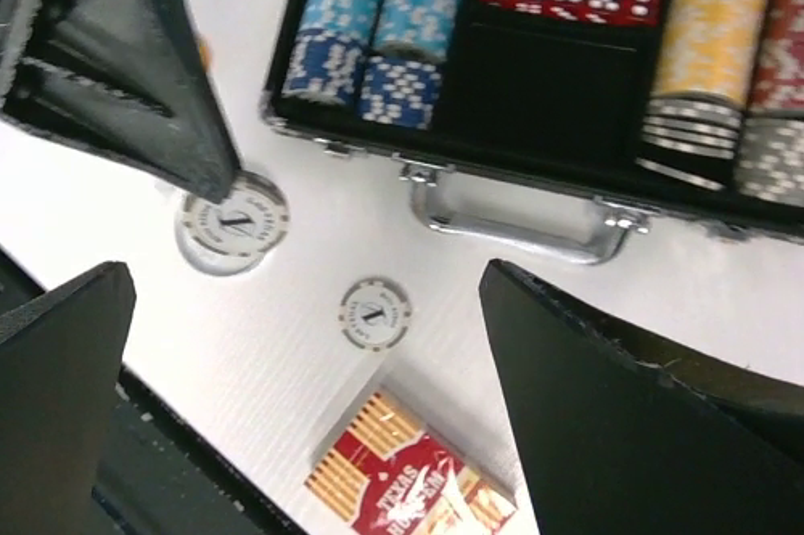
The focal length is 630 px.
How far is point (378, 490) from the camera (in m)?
0.328
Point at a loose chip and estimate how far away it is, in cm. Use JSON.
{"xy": [375, 312], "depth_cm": 35.8}
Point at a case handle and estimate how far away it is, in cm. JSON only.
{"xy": [513, 232], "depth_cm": 34.0}
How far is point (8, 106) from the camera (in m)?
0.193
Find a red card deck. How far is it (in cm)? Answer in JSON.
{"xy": [409, 490], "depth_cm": 32.5}
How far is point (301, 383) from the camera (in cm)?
36.5
